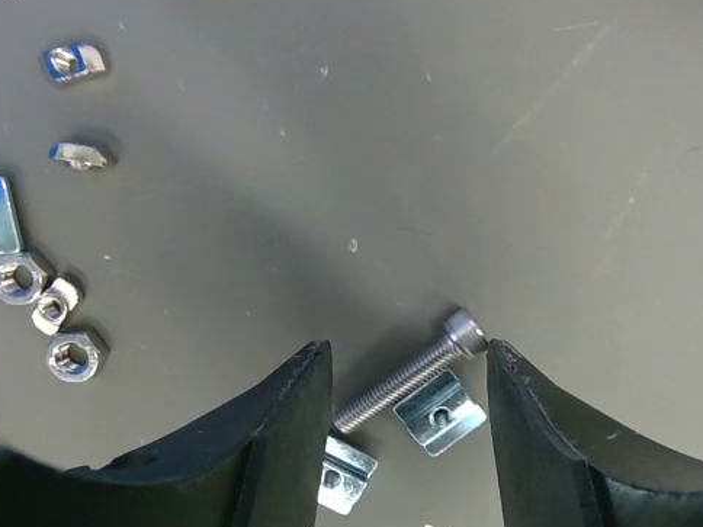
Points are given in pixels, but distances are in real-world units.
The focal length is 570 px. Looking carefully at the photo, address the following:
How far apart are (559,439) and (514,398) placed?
0.024m

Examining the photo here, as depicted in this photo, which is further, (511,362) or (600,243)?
(600,243)

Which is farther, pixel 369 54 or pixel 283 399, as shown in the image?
pixel 369 54

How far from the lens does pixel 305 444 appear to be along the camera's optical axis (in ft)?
0.374

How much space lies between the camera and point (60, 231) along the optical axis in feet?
0.517

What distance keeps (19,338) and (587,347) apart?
0.158 meters

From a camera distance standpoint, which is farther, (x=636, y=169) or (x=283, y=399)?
(x=636, y=169)

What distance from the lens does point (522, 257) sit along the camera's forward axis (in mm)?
153

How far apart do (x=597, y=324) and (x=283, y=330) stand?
0.289ft

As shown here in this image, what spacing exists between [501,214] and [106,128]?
0.347 ft

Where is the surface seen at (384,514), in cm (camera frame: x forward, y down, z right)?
(16.6, 7.5, 1.0)

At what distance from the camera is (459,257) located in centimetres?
15.3

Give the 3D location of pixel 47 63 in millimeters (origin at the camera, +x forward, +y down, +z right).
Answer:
(147, -49, -74)

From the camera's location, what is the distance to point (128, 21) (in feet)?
0.488

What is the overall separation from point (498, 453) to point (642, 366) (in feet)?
0.198

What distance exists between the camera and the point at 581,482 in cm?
6.4

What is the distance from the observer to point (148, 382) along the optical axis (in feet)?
0.534

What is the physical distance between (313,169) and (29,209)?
7.5cm

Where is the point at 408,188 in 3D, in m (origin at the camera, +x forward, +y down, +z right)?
(0.151, -0.020, 0.016)

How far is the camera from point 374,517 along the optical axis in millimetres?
166

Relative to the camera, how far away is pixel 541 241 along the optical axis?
0.152 m
